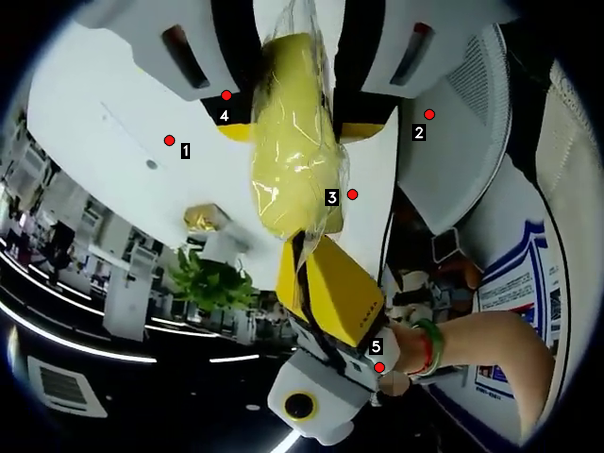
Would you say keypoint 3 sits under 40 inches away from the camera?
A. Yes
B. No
A

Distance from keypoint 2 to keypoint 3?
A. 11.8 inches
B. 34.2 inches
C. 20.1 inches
A

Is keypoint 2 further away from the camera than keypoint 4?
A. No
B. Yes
B

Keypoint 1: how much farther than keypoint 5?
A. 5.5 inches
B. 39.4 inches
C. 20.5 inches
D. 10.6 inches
D

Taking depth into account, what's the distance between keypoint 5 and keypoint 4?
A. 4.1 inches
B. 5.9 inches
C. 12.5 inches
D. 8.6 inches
B

